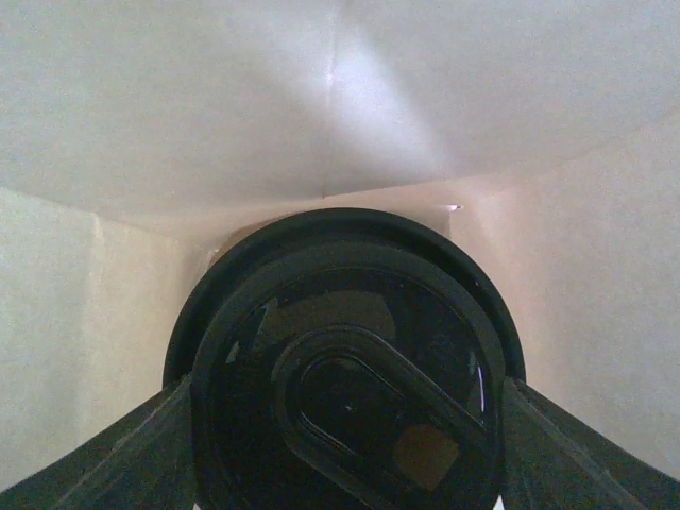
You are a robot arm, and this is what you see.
camera to the spot at (351,351) distance pls
99mm
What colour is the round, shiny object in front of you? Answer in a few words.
Glossy black.
Estimate the real-world distance between the spot at (526,460) and the spot at (351,351).
42mm
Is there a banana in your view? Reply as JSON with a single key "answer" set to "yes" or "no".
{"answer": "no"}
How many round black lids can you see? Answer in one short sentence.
There is one round black lid.
What's the depth to the spot at (419,480)?
99mm
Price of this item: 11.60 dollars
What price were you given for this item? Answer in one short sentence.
The price given is 11.60 dollars.
